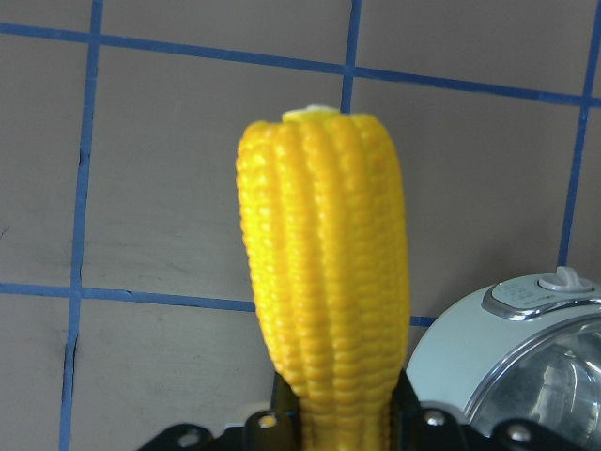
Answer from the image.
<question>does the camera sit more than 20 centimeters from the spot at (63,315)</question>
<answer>Yes</answer>
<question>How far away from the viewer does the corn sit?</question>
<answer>About 11.7 centimeters</answer>
